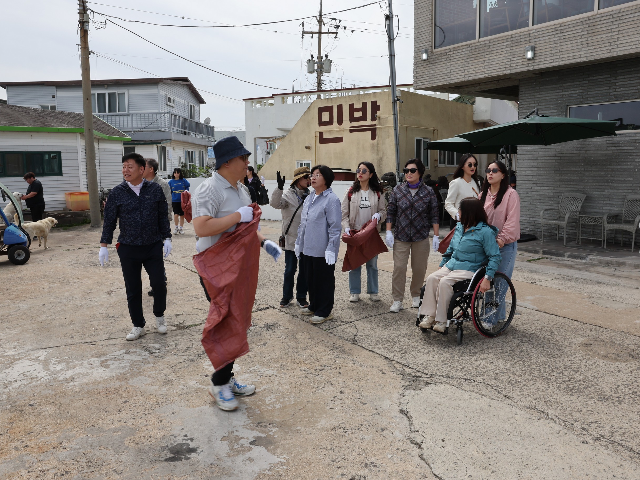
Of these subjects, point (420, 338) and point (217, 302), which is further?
point (420, 338)

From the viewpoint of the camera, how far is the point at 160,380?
4055 millimetres

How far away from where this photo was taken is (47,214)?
54.0 ft

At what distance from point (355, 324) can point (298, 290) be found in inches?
34.9

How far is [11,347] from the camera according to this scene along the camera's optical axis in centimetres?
486

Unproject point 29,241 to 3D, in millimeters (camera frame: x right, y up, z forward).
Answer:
(-5430, -37, 9425)

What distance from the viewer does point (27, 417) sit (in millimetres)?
3435

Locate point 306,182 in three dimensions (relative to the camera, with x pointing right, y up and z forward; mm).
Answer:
(-172, 701, 6210)

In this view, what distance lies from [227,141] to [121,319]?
3166mm

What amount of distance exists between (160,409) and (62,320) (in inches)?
112

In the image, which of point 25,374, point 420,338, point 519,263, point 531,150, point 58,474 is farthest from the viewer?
point 531,150

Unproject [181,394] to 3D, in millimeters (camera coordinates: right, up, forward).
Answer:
(-1035, -1154, 3793)

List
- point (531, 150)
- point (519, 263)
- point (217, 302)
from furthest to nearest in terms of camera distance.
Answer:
1. point (531, 150)
2. point (519, 263)
3. point (217, 302)

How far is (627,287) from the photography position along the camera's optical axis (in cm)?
721

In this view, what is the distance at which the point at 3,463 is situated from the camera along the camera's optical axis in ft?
9.41

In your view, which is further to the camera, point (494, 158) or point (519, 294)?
point (494, 158)

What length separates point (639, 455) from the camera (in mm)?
2931

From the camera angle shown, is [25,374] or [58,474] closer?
[58,474]

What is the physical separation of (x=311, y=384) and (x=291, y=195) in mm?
2717

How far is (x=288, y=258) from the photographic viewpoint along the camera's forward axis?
243 inches

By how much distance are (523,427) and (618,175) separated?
8.83 metres

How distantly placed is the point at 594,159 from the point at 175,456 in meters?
10.5

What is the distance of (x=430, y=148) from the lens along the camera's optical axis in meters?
12.9
